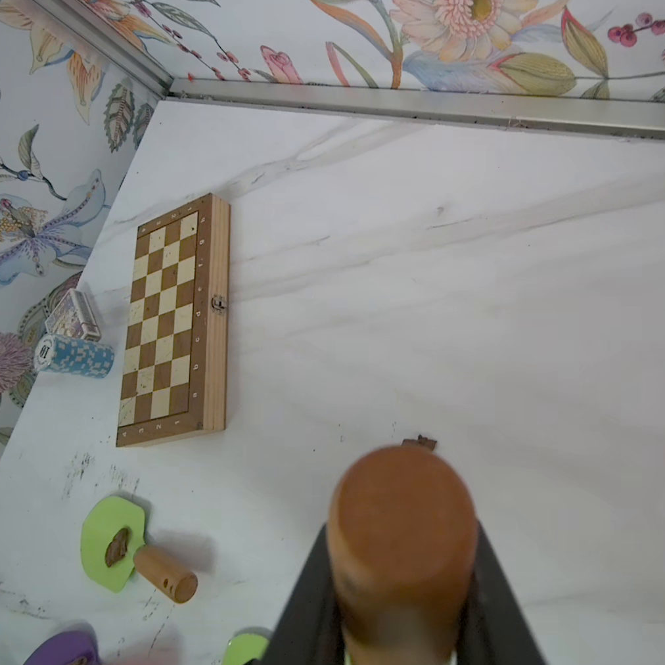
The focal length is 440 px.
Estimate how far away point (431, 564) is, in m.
0.06
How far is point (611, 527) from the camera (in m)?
0.27
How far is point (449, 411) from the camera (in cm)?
33.8
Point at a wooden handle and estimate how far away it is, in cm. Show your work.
Pixel: (404, 515)
Edge pixels: (333, 576), (470, 576)
Span in the image = 470 - 333 = 137 px
Physical span: about 2.1 cm
Depth = focal length * physical span / span in the image = 440 * 2.1 / 137 = 6.7 cm
